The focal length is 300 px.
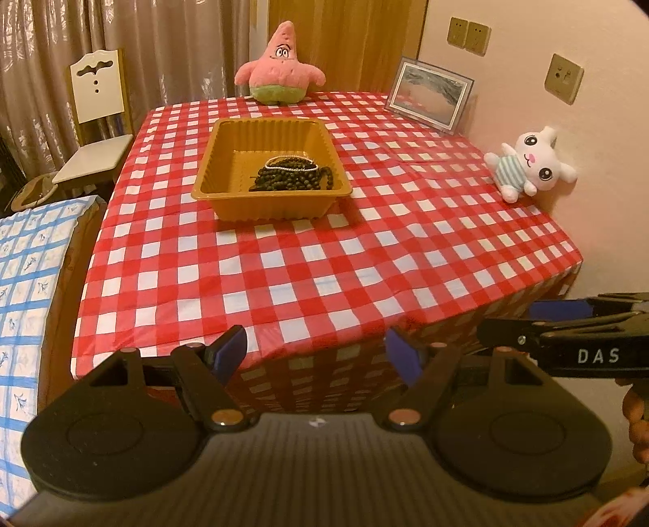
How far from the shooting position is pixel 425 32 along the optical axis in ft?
2.48

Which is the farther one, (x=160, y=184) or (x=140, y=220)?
(x=160, y=184)

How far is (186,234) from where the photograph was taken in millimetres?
401

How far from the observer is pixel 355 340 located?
1.046ft

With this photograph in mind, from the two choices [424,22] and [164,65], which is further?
[164,65]

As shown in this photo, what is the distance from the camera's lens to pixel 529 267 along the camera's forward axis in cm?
40.6

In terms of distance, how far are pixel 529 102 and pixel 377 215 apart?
48.8 cm

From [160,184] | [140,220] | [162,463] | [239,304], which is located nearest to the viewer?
[162,463]

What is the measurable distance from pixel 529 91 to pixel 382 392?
73.2cm

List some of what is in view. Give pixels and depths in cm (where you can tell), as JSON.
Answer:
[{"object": "thin pale bead bracelet", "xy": [290, 161]}, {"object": "striped shirt", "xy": [511, 174], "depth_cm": 50.1}, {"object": "ribbed orange plastic tray", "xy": [271, 193], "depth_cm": 37.9}, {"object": "pink star-shaped plush toy", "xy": [280, 67], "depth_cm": 67.7}]

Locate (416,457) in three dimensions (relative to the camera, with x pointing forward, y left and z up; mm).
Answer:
(45, -19, -38)

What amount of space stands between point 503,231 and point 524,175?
143 millimetres

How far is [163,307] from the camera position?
1.039 feet

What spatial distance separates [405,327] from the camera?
0.33m

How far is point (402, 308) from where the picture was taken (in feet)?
1.10

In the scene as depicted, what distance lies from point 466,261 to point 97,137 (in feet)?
6.48

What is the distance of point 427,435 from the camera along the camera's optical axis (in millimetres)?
53

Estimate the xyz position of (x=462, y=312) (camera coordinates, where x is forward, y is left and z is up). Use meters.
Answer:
(0.346, -0.183, -0.069)
